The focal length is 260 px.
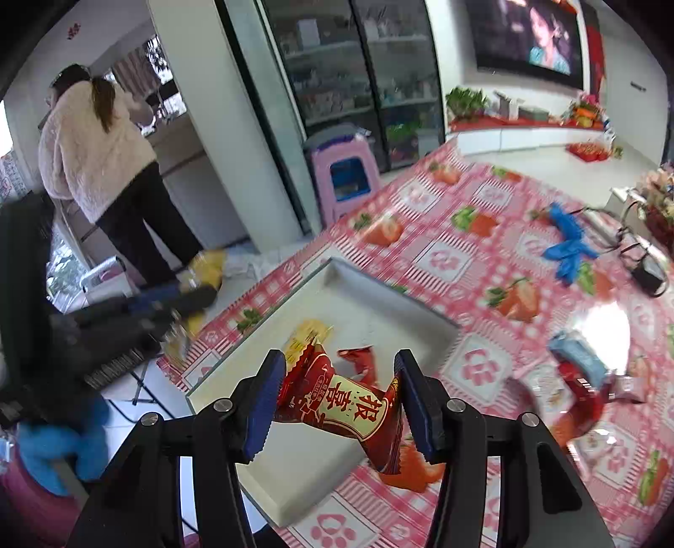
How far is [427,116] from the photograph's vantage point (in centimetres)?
133.9

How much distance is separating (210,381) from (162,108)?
1.851m

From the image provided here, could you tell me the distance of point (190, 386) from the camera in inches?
11.90

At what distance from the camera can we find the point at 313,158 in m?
1.073

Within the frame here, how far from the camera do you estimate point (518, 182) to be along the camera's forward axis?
0.452 metres

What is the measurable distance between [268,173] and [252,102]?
1.153 feet

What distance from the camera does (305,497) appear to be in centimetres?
20.3

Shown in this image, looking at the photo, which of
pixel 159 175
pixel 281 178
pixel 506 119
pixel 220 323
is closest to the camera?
pixel 220 323

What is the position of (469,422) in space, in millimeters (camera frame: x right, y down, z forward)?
(40, 41, 64)

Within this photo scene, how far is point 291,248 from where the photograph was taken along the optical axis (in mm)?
1351

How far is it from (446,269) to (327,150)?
94.2 centimetres

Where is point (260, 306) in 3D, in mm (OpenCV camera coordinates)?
(-112, 26, 353)

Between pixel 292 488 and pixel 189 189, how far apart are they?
4.471 ft

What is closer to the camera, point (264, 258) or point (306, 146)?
point (306, 146)

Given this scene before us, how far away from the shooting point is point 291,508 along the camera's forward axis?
195 mm

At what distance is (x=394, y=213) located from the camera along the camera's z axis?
0.446 m

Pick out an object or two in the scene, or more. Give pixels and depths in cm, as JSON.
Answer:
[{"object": "red candy", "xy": [343, 404], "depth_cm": 9.3}, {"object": "white tray", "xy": [391, 295], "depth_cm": 31.4}]

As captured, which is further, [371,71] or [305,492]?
[371,71]
